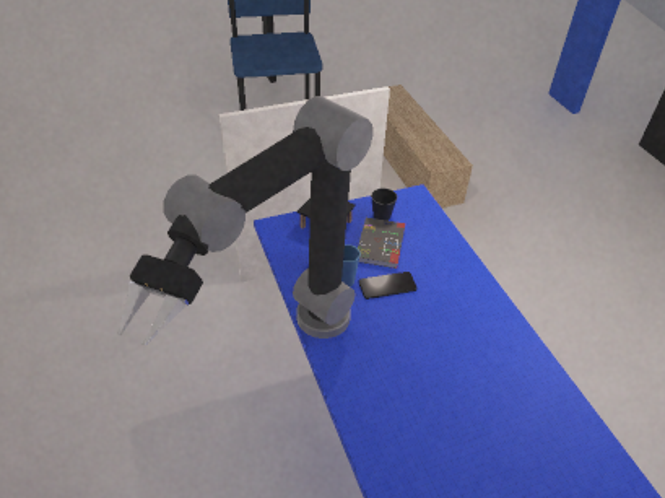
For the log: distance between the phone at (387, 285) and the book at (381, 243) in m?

0.16 m

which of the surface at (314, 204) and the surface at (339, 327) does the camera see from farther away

The surface at (339, 327)

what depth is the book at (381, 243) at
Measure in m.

1.71 m

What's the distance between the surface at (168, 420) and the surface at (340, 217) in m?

1.14 m

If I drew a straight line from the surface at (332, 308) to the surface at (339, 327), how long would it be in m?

0.08 m

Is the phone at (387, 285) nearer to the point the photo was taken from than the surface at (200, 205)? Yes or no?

No

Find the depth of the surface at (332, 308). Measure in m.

1.40 m

